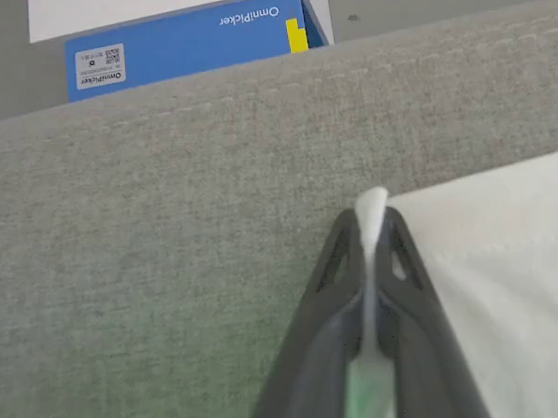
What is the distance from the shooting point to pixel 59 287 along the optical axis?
122 millimetres

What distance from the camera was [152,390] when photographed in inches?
4.01

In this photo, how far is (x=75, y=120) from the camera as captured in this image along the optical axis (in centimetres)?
13.7

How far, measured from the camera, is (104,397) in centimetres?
10.6
